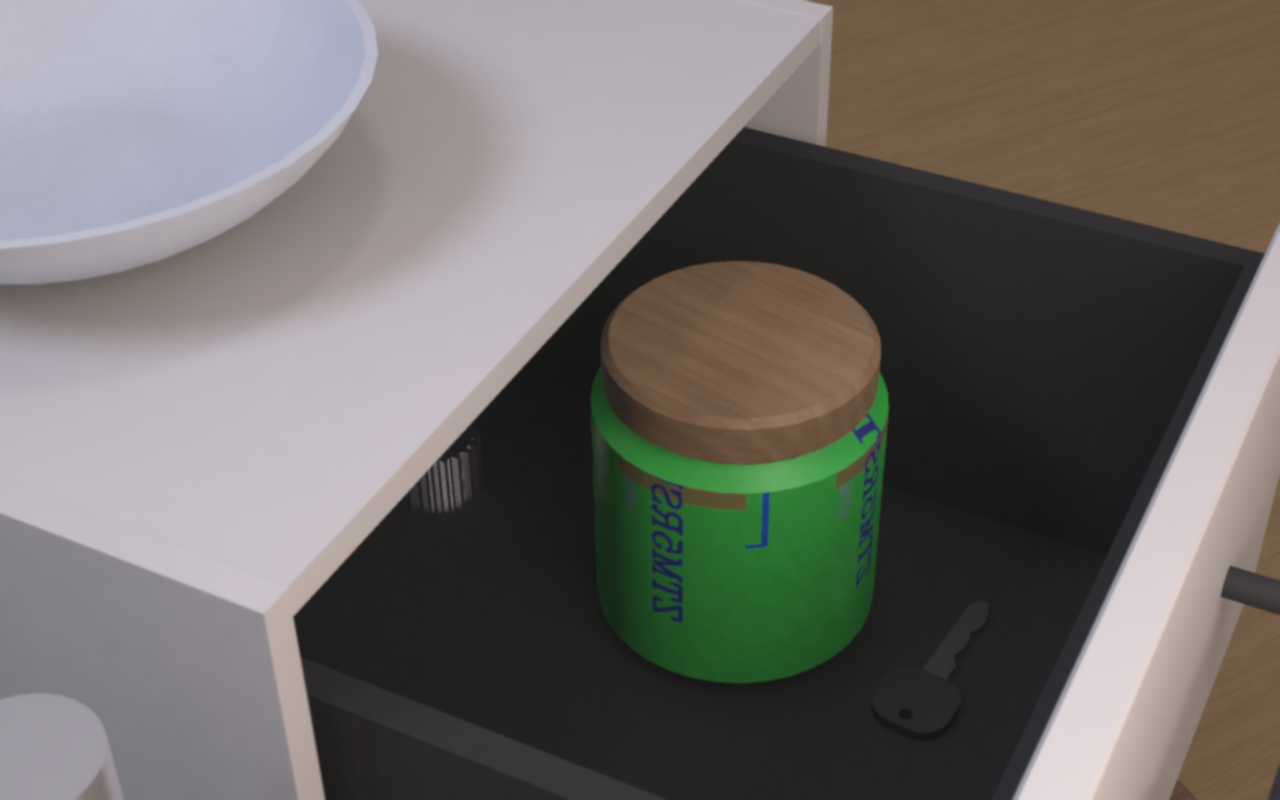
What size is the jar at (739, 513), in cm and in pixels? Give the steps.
Real size ≈ 11.4 cm
Endpoints: (739, 261), (739, 682)
Size in pixels = 682 − 261 = 421 px
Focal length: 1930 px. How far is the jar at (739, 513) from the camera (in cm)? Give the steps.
Distance from the camera = focal length × real size / size in pixels = 1930 × 11.4 / 421 = 52.3 cm
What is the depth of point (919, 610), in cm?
55.6
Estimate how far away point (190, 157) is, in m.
0.470
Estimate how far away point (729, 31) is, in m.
0.526
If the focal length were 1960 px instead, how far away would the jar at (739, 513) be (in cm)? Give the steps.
Distance from the camera = focal length × real size / size in pixels = 1960 × 11.4 / 421 = 53.1 cm
